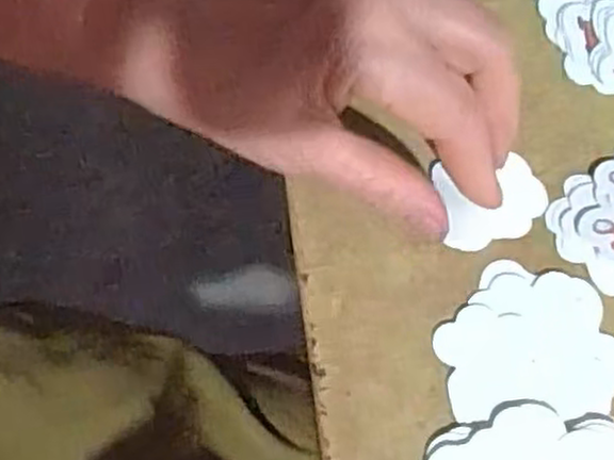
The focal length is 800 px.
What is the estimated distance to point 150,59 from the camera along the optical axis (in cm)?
25.1

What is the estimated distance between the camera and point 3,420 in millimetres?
398

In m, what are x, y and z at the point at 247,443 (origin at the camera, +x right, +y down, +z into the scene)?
(-0.027, 0.103, 0.387)

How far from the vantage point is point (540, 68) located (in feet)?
1.016

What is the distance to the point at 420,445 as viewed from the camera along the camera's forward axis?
0.875ft

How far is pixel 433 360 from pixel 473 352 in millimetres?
15

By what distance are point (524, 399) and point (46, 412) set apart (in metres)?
0.240

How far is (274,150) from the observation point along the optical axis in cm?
26.1

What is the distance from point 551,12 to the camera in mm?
314

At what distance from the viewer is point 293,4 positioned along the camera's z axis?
0.239 meters

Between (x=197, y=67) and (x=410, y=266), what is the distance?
10.2 centimetres

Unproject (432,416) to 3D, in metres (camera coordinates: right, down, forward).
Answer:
(0.044, 0.065, 0.270)

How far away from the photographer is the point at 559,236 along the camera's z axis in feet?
0.936

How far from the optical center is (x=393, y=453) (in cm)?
26.7

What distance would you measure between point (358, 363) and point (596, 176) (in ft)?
0.372

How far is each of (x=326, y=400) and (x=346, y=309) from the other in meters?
0.033

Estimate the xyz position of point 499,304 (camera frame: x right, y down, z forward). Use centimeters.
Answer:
(6.9, 2.7, 27.9)
